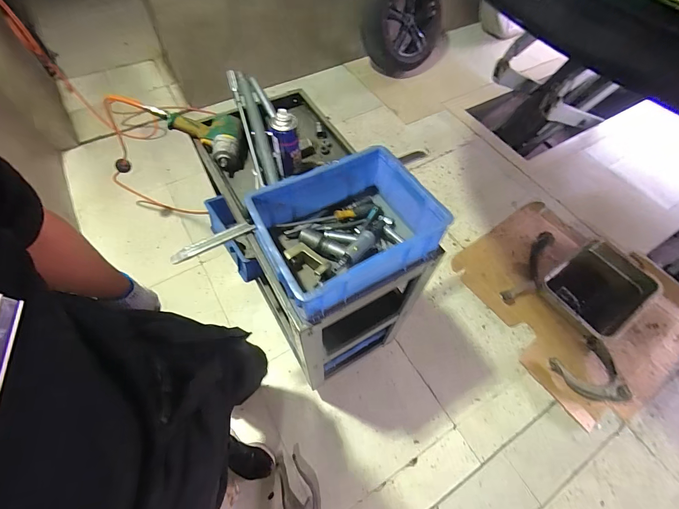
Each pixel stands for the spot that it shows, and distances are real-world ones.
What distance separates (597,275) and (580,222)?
0.27 meters

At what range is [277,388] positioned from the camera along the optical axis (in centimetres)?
125.0

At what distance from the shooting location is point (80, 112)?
215.0 cm

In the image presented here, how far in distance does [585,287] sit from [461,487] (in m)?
1.06

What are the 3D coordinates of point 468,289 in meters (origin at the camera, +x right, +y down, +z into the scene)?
(0.582, 0.159, 1.461)

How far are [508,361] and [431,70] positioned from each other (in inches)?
72.83

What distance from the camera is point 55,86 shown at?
207.5 centimetres

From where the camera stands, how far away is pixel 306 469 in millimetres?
1111

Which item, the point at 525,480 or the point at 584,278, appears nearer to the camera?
the point at 525,480

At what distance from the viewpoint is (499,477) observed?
1103 mm

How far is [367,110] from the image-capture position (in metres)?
2.10

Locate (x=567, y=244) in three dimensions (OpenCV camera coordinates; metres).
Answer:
(1.055, -0.044, 1.501)

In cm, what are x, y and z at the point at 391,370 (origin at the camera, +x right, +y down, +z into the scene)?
(20.7, 46.0, 128.7)

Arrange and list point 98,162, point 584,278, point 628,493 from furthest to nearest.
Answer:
point 98,162, point 584,278, point 628,493

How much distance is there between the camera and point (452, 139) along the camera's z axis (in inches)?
73.77

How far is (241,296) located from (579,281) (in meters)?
1.57

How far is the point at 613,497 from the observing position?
1073 millimetres

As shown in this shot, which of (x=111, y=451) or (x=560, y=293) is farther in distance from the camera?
(x=560, y=293)

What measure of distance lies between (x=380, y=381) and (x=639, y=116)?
83.58 inches

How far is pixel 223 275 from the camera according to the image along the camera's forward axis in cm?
149.7

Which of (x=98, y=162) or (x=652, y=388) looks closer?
(x=652, y=388)

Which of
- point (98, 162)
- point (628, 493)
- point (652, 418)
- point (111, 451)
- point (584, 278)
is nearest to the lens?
point (111, 451)

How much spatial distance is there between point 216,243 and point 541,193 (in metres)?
1.68
